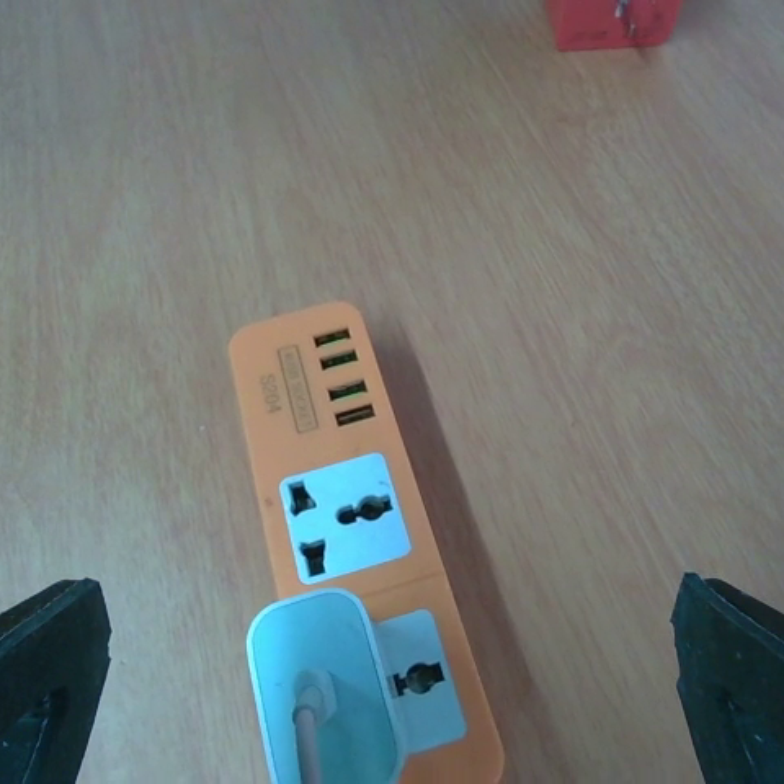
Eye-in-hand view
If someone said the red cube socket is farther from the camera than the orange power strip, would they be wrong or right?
right

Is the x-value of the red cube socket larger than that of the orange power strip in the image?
yes

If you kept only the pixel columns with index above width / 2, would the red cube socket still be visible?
yes

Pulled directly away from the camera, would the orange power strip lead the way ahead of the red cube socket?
no

